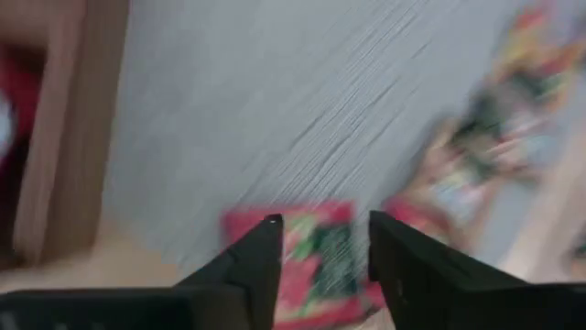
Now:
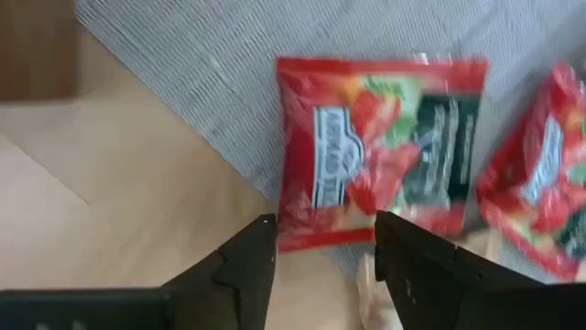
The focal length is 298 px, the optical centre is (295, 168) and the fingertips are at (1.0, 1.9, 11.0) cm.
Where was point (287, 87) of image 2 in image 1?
[228, 229]
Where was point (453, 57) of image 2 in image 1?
[329, 199]
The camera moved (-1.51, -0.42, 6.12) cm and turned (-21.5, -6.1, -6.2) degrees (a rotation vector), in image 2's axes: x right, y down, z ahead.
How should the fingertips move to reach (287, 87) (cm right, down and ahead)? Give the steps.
Match in image 1: (228, 229)
Lens distortion: small
Corrected for the turn = (228, 229) rotated by (21.5, 6.1, 6.2) degrees = (261, 110)
Shift in x = 261 - 287 = -26 px
Pixels from centre = 261 - 295 = -34 px
Depth = (focal length * move right - pixels from centre * move ahead) / shift = (298 * (-1.51) - (-34) * 6.12) / (-26) = (-449.98 - (-208.08)) / (-26) = -241.9 / (-26) = 9.3 cm
Right of the camera = (x - centre x) * depth / focal length = (287 - 295) * 9.3 / 298 = -0.2 cm
Down from the camera = (y - centre y) * depth / focal length = (87 - 168) * 9.3 / 298 = -2.5 cm
From the fingertips = (right, down, depth) - fingertips = (-0.2, -2.5, 9.3) - (1.0, 1.9, 11.0) = (-1.2, -4.4, -1.7) cm
If I closed now, would that point be between the fingertips? no
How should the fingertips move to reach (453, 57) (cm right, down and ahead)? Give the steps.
Match in image 1: (329, 199)
Lens distortion: small
Corrected for the turn = (329, 199) rotated by (21.5, 6.1, 6.2) degrees = (366, 90)
Shift in x = 366 - 453 = -87 px
Pixels from centre = 366 - 295 = 71 px
Depth = (focal length * move right - pixels from centre * move ahead) / shift = (298 * (-1.51) - 71 * 6.12) / (-87) = (-449.98 - 434.52) / (-87) = -884.5 / (-87) = 10.2 cm
Right of the camera = (x - centre x) * depth / focal length = (453 - 295) * 10.2 / 298 = 5.4 cm
Down from the camera = (y - centre y) * depth / focal length = (57 - 168) * 10.2 / 298 = -3.8 cm
From the fingertips = (right, down, depth) - fingertips = (5.4, -3.8, 10.2) - (1.0, 1.9, 11.0) = (4.4, -5.7, -0.8) cm
If I closed now, would that point be between the fingertips? no
